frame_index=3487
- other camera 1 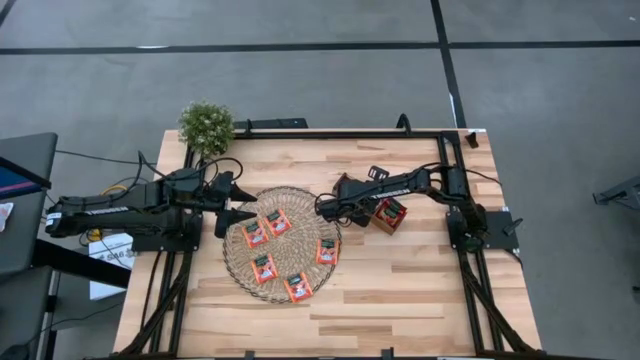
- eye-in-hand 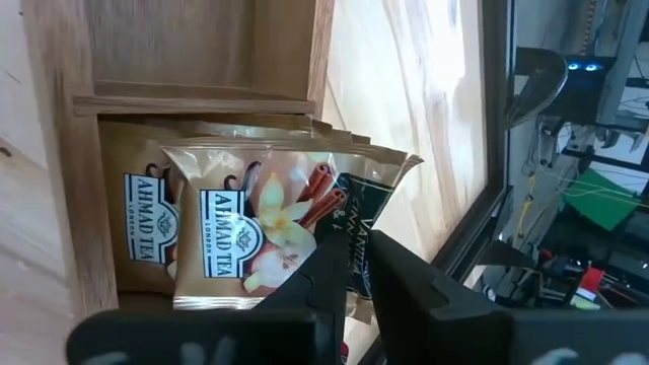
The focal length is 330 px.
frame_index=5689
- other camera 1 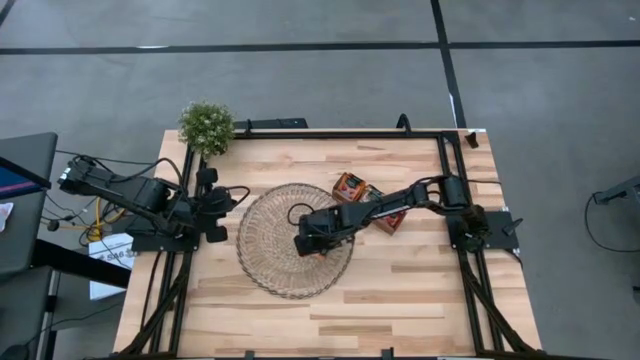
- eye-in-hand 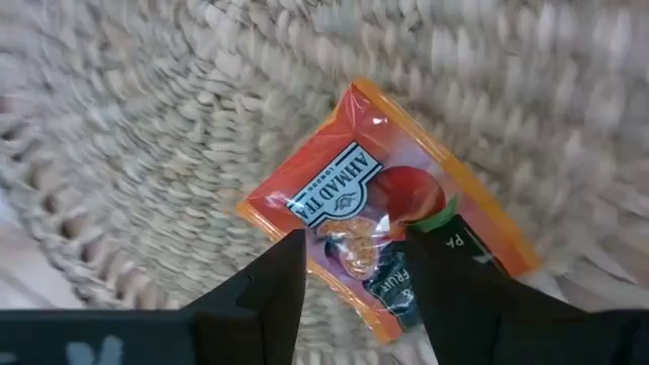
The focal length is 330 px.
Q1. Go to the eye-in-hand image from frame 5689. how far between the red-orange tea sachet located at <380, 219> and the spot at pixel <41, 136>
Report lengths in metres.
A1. Roughly 0.180 m

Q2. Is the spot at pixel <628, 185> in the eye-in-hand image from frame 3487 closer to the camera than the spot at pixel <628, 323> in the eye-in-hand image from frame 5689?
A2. No

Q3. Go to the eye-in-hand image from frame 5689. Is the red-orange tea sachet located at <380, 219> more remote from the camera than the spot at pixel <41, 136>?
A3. No

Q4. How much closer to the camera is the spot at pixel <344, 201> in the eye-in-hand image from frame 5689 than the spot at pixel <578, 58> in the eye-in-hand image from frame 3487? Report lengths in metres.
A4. 2.542 m

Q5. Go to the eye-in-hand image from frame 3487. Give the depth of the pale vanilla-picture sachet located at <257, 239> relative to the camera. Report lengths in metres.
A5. Roughly 0.097 m

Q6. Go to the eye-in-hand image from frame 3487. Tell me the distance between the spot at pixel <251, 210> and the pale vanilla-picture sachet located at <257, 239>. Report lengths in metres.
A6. Roughly 0.009 m

